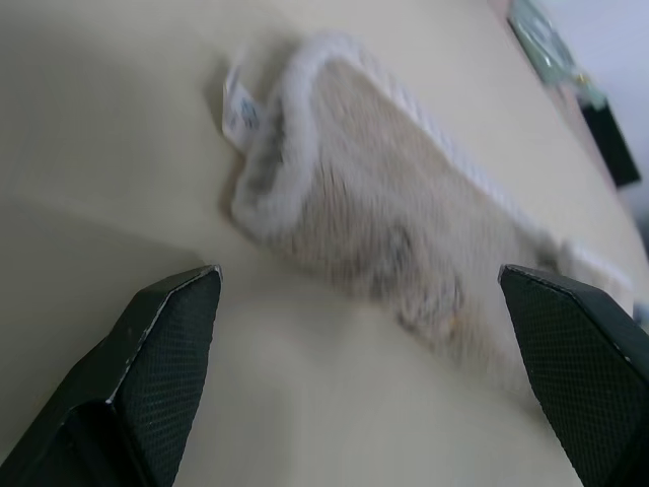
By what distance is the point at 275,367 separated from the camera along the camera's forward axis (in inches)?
4.07

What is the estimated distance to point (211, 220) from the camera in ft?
0.33

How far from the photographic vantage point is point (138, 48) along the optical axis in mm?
101

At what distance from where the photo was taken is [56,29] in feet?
0.29

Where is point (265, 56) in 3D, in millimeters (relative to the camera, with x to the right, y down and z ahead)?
(-19, -61, 127)

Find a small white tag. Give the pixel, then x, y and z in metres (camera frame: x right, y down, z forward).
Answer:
(242,106), at (-0.023, -0.040, 0.115)

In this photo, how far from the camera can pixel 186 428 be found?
0.244 ft

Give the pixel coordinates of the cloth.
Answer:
(374,202)

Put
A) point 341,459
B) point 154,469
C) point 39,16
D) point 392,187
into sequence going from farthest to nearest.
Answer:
point 392,187 > point 341,459 > point 39,16 > point 154,469

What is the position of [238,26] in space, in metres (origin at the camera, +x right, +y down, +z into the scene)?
(-0.027, -0.069, 0.125)

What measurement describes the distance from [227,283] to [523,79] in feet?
1.53

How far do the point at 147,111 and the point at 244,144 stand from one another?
0.086ft

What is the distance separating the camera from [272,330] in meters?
0.11

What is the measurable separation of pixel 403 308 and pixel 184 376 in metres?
0.08

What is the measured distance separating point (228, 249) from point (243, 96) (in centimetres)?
4.6

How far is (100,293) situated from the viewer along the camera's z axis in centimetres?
7.9

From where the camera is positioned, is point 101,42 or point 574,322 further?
point 101,42

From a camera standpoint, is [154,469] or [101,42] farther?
[101,42]

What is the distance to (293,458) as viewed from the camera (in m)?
0.10
